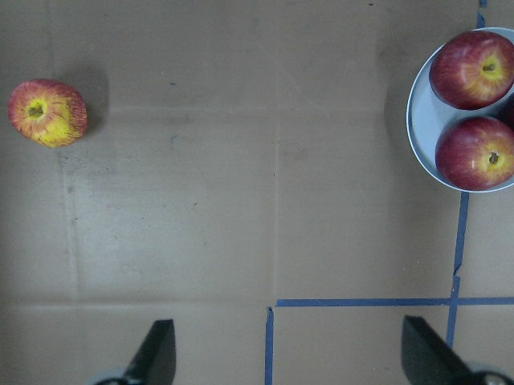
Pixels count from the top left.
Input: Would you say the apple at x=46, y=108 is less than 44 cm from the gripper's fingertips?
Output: yes
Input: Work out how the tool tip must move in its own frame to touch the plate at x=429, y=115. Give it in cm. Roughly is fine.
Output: Go 18 cm to the right, 12 cm up and 28 cm forward.
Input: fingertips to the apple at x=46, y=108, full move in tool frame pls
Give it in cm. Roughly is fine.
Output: The hand-frame displacement from the fingertips to the apple at x=46, y=108 is 22 cm to the left, 12 cm up and 22 cm forward.
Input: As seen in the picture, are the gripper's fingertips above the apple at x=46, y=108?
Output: No.
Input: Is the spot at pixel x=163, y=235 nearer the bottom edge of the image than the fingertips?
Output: No.
